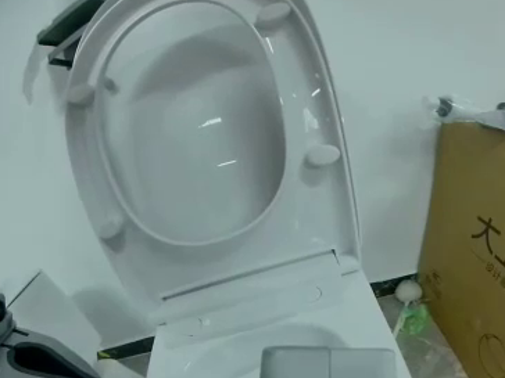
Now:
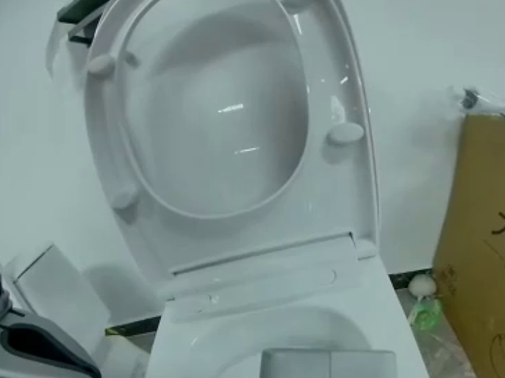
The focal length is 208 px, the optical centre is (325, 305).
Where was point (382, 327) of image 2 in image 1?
[367, 340]
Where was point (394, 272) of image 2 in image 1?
[380, 279]
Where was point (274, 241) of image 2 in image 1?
[259, 262]
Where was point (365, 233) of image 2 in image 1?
[347, 249]
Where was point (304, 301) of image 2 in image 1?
[292, 319]
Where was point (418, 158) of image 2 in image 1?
[396, 168]
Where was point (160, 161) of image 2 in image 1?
[144, 189]
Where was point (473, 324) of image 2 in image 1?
[460, 325]
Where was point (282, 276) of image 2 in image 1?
[269, 296]
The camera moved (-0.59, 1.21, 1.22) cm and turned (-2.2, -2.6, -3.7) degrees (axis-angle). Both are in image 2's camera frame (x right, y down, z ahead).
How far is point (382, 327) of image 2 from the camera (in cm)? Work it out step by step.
Same point in image 1: (367, 340)
Lens distortion: small
Without the rotation = (367, 340) rotated by (2.2, 2.6, 3.7) degrees = (375, 335)
Parallax in y = 335 - 327 = 8 px, too small to triangulate
Depth ≈ 24.9 cm
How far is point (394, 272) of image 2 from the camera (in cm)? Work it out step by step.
Same point in image 1: (380, 279)
Lens distortion: small
Without the rotation = (380, 279) rotated by (2.2, 2.6, 3.7) degrees = (392, 274)
Parallax in x = 392 - 394 = -2 px, too small to triangulate
Depth ≈ 79.9 cm
